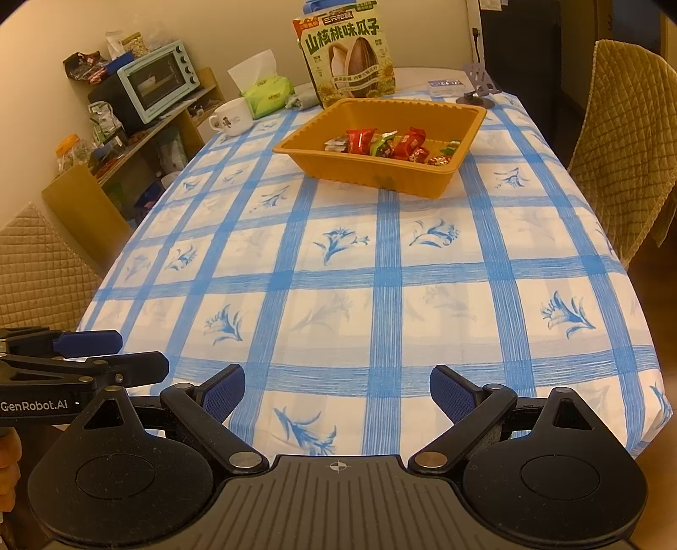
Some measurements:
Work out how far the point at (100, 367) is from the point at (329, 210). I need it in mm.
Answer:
It comes to 336mm.
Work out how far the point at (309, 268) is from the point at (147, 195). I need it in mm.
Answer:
It comes to 1210mm.
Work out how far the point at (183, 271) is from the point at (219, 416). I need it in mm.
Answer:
It comes to 366mm.
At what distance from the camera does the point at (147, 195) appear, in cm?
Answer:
I'd estimate 116.1cm.
